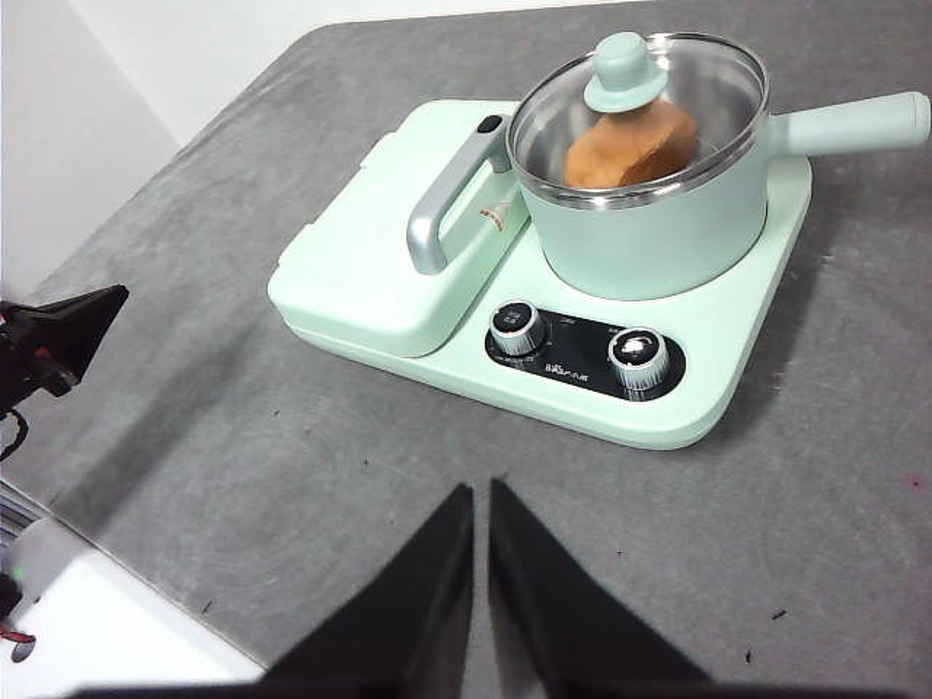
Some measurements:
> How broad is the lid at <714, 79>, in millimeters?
The real-world width of the lid at <714, 79> is close to 100 mm.
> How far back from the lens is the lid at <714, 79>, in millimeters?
The depth of the lid at <714, 79> is 408 mm.
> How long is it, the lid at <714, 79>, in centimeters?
In real life, the lid at <714, 79> is about 15.4 cm long.
